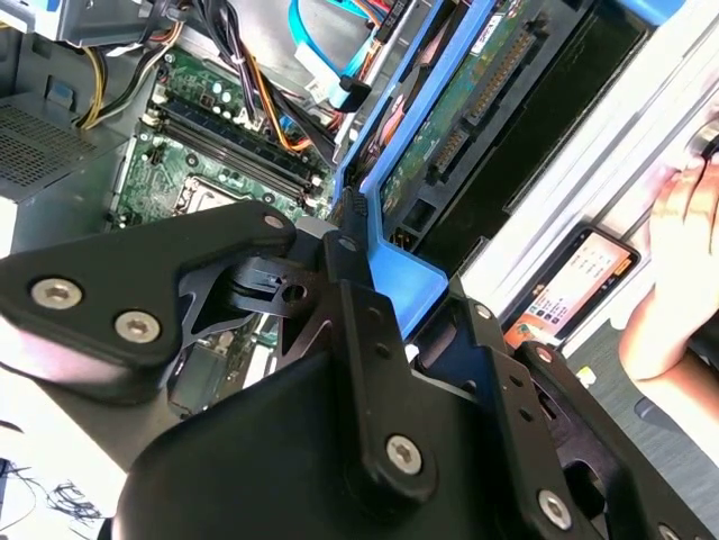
> Note to self: check how much farther the point at (636, 314) is from the camera than the point at (367, 308).
A) 22 centimeters
B) 44 centimeters
B) 44 centimeters
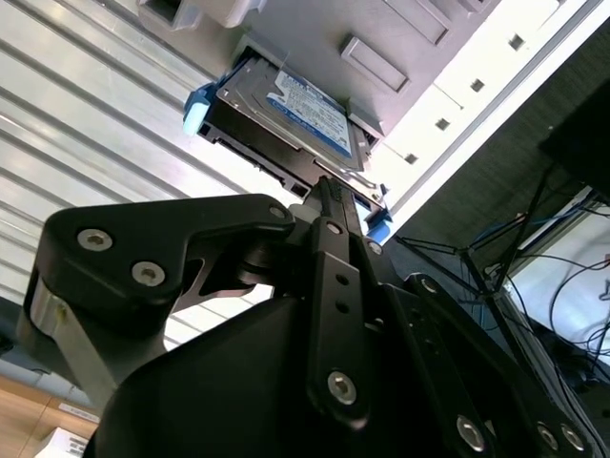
> Note to self: check how much farther the point at (590, 312) is from the camera than the point at (275, 429).
A) 127 centimeters
B) 69 centimeters
A) 127 centimeters
